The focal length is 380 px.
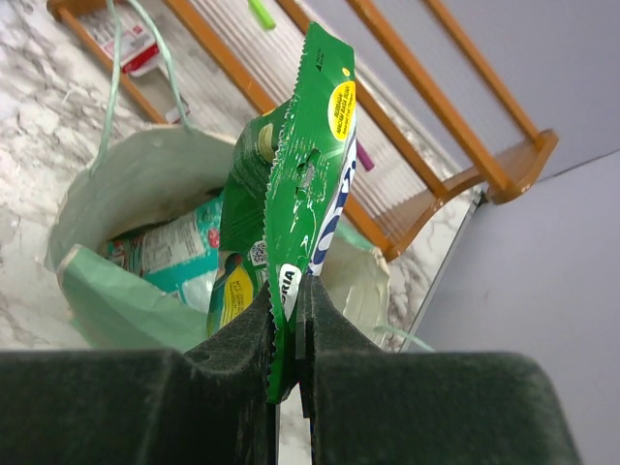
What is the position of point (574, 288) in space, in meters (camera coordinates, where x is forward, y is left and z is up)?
(0.478, -0.333, -0.068)

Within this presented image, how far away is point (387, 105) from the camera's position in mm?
708

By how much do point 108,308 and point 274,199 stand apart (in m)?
0.159

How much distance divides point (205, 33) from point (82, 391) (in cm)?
42.4

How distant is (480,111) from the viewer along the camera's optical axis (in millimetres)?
370

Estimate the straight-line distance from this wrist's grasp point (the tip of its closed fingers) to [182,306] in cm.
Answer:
11.1

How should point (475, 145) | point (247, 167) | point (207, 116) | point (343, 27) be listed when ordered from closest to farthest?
point (247, 167)
point (475, 145)
point (207, 116)
point (343, 27)

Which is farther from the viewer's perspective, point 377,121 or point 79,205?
point 377,121

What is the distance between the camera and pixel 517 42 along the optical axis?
56.3cm

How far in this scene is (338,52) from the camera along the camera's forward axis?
0.149m

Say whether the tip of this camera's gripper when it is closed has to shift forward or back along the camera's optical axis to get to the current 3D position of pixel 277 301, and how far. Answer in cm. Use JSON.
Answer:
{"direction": "back", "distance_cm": 3.9}

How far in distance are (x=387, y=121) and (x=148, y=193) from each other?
0.946 ft

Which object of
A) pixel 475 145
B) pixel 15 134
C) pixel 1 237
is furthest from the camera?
pixel 15 134

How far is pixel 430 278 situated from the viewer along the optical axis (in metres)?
0.650

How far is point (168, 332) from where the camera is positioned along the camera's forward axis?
230 mm

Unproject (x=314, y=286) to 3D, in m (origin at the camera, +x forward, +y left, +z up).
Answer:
(0.126, -0.001, -0.017)

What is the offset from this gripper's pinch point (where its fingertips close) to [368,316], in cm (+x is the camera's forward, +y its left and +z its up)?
(15.7, -5.2, -4.7)

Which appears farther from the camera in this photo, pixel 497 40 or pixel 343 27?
pixel 343 27

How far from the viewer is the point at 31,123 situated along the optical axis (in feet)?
1.432

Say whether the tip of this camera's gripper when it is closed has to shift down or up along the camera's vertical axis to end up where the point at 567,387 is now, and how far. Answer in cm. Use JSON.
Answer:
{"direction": "down", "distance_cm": 14.3}

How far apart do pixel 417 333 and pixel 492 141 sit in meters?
0.364

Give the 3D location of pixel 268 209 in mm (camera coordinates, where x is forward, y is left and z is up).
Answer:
(117, 13, 7)

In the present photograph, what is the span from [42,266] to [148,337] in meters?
0.261

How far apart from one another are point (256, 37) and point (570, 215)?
520 millimetres

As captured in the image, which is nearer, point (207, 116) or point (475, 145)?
point (475, 145)

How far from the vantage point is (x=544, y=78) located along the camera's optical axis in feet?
1.896

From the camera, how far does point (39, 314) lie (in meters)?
0.395
